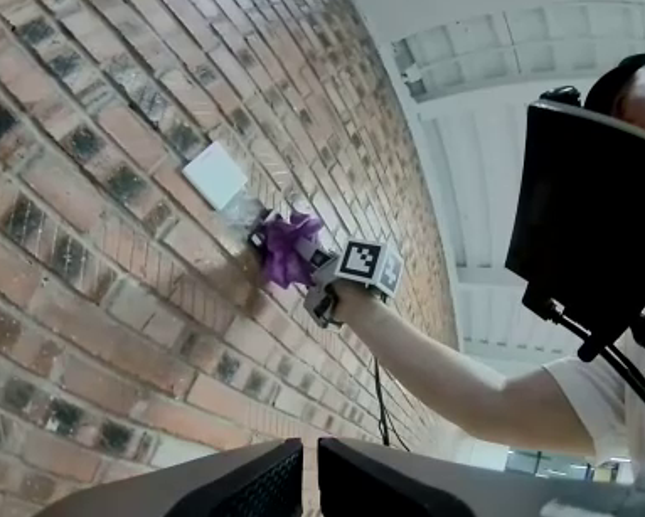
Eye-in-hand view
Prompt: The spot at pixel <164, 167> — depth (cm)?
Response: 34.0 cm

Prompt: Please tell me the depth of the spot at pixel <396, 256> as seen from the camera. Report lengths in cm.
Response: 38.7 cm

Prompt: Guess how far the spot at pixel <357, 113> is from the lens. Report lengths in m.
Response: 0.805 m

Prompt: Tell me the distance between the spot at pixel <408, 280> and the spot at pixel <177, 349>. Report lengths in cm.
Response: 98.2 cm

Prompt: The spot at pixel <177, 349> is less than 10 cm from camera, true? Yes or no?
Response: No

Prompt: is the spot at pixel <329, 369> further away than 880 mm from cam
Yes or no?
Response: No

